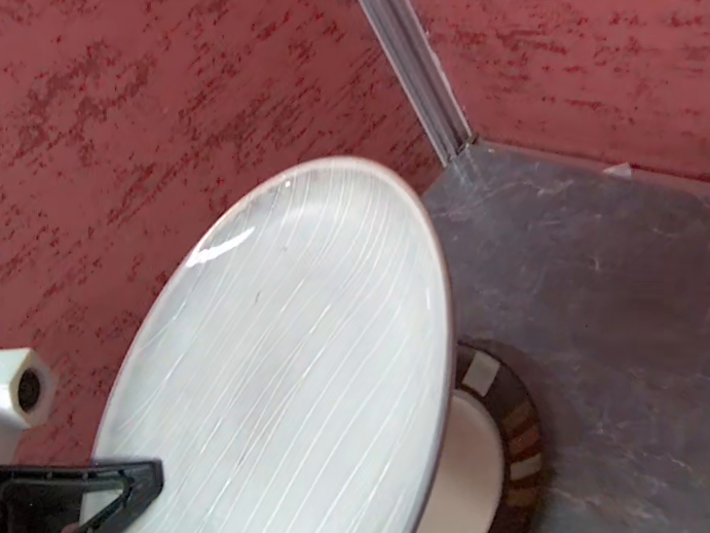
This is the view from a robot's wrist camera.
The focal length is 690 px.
Estimate how far from the lens the spot at pixel (126, 4) is.
Options: 1197mm | 595mm

595mm

Please tell me the depth of the spot at pixel (527, 160) as seen from the camera.
Options: 997mm | 701mm | 1418mm

701mm

Tell me whether the spot at pixel (497, 431) is closer to the camera than the spot at pixel (404, 396).
Options: No | Yes

No

Not the pixel distance, the real one: how far is the spot at pixel (497, 431) from the spot at pixel (404, 396)?
Options: 282mm | 500mm | 888mm | 1576mm

282mm

Seen from the camera, which is farther off, the spot at pixel (409, 453) or the spot at pixel (520, 148)?
Options: the spot at pixel (520, 148) | the spot at pixel (409, 453)

the spot at pixel (520, 148)

Tell me the distance between the camera and the spot at pixel (0, 30).
Options: 853mm | 549mm

549mm

